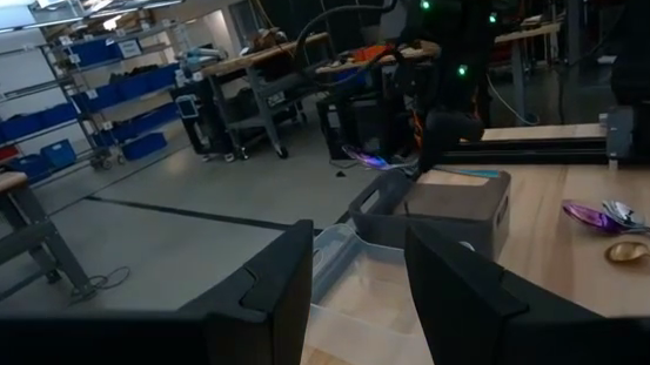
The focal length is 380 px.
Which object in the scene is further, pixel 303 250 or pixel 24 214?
pixel 24 214

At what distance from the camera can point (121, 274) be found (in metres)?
2.526

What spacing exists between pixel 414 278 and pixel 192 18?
20.447 feet

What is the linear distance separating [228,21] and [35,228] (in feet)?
13.379

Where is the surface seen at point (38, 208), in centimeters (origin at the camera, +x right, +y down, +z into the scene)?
(-165.8, 14.9, 221.2)

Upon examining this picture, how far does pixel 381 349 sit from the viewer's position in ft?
1.153

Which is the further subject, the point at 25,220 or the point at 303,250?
the point at 25,220

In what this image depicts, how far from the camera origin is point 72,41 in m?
5.102

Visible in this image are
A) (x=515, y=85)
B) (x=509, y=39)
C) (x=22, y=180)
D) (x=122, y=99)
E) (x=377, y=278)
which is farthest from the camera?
(x=122, y=99)

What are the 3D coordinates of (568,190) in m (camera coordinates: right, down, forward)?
(0.371, 0.013, 0.569)

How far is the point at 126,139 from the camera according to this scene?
214.01 inches

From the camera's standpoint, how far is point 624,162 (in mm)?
581

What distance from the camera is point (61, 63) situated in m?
5.146

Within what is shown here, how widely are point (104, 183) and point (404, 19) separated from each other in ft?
17.349

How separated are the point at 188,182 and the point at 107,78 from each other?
2.803m

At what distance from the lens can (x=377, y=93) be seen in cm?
301.0

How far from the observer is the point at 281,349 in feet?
0.217

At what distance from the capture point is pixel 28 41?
5079mm

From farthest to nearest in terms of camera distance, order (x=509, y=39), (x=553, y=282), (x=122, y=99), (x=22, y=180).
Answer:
1. (x=122, y=99)
2. (x=509, y=39)
3. (x=22, y=180)
4. (x=553, y=282)

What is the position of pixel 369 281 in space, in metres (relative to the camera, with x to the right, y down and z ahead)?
(0.060, 0.132, 0.509)

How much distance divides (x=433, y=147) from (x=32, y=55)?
6393mm

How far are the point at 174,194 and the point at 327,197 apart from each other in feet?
5.782

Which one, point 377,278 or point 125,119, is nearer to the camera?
point 377,278
